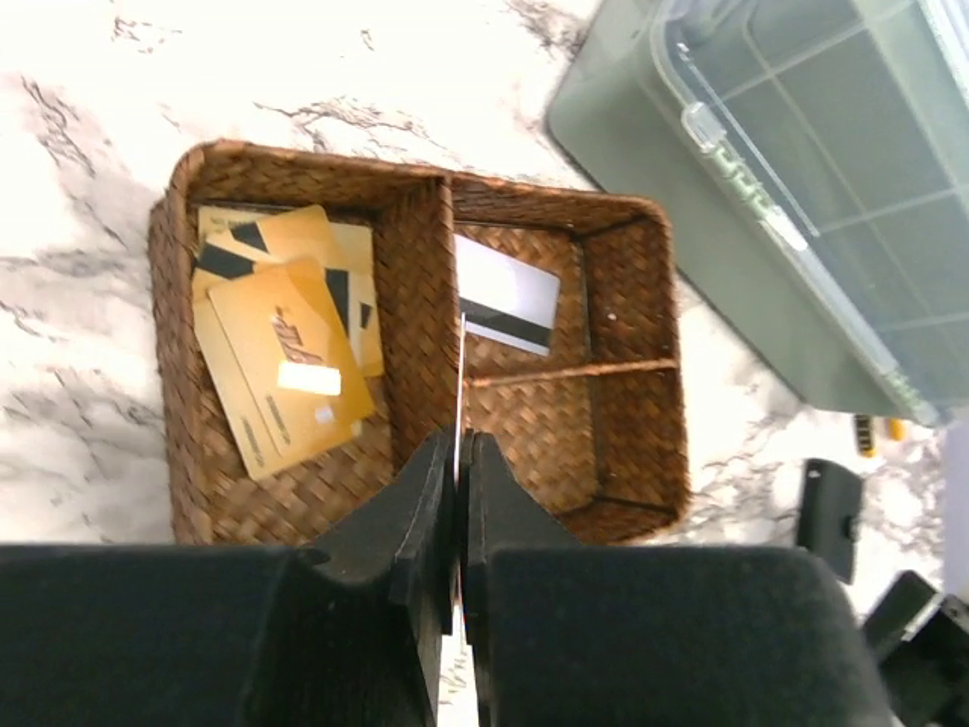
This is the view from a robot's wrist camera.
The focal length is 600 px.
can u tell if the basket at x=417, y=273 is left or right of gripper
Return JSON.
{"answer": "left"}
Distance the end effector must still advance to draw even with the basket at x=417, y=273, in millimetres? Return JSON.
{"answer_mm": 138}
